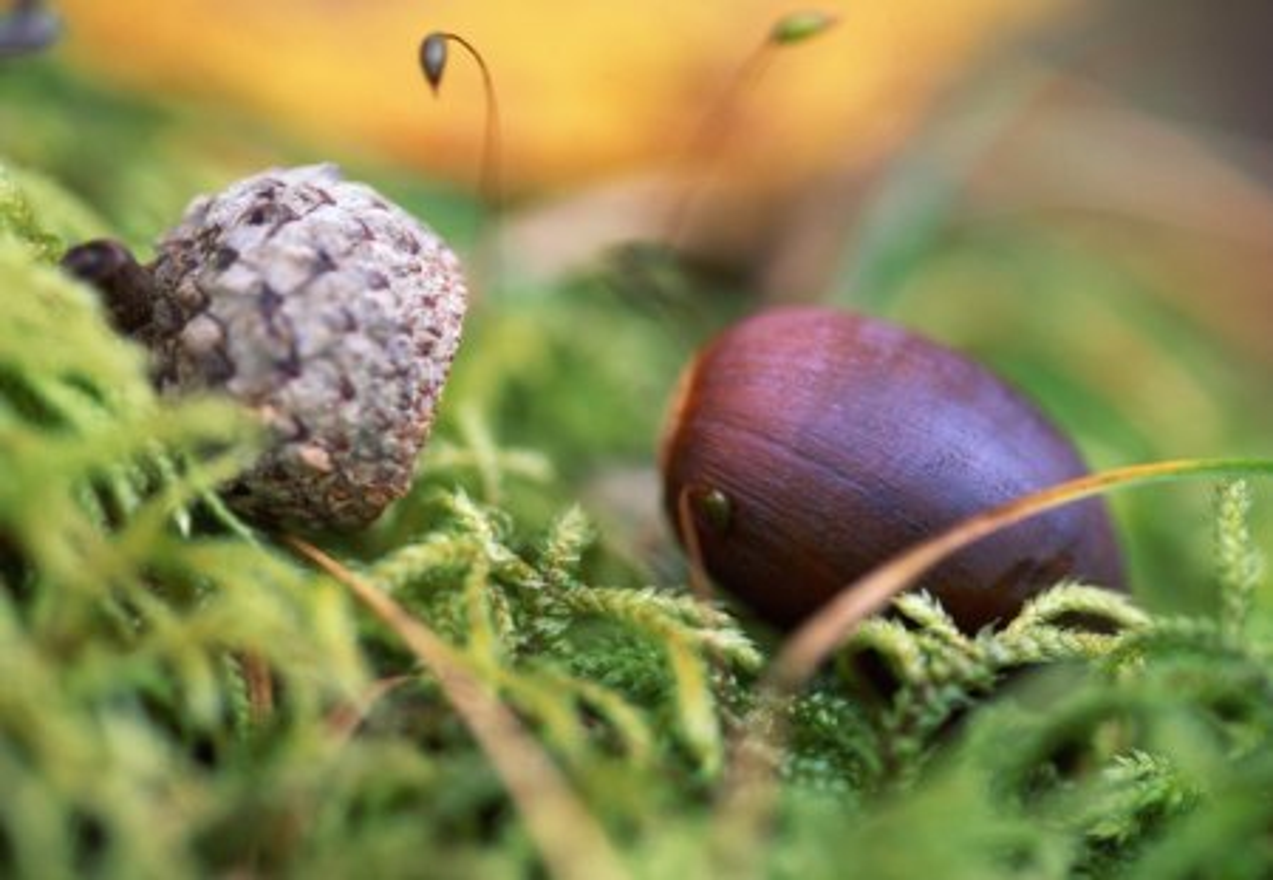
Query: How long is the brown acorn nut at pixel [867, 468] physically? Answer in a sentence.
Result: My estimate is 20 mm.
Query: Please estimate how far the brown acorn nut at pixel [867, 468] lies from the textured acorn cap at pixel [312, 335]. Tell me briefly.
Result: Roughly 25 mm.
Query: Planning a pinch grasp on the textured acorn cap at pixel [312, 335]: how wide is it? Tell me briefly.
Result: Somewhere near 14 mm.
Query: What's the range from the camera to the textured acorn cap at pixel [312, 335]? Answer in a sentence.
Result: The camera is 88 mm from the textured acorn cap at pixel [312, 335].
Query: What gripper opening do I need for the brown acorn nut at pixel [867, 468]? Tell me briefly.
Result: Looks like 13 mm.
